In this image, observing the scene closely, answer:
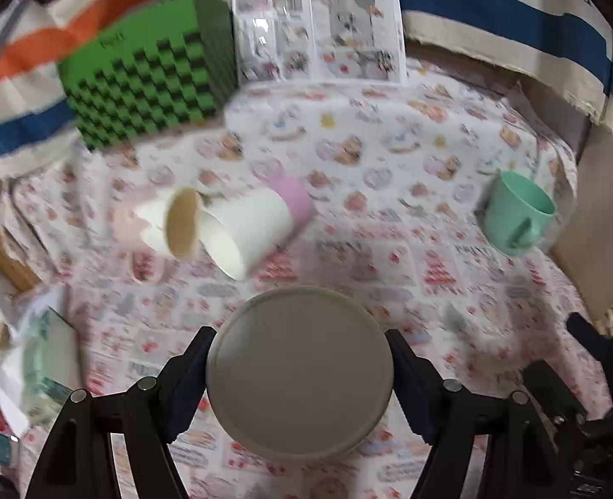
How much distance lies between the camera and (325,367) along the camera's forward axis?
0.298 ft

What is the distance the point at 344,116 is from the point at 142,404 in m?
0.27

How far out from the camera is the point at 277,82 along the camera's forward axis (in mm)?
280

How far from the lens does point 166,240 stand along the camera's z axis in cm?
23.1

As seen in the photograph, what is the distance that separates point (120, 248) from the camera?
0.30 metres

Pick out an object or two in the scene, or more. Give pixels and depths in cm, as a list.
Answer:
- grey cup (299, 374): 8.9 cm

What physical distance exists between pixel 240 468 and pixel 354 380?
13.9cm

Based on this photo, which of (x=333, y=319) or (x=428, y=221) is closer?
(x=333, y=319)

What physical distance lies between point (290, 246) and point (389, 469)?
0.24m

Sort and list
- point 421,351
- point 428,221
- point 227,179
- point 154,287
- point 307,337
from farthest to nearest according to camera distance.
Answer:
point 428,221, point 227,179, point 154,287, point 421,351, point 307,337

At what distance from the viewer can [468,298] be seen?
236mm

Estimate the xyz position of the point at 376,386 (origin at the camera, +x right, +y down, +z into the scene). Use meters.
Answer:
(0.026, 0.050, 0.085)

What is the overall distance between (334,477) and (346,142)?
12.08 inches

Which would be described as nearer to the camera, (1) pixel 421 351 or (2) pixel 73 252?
(1) pixel 421 351

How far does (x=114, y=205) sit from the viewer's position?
29.0 cm

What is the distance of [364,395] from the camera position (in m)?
0.08

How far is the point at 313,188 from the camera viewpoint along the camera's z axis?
1.006 ft

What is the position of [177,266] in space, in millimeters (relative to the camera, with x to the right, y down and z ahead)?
(-148, 19, 275)
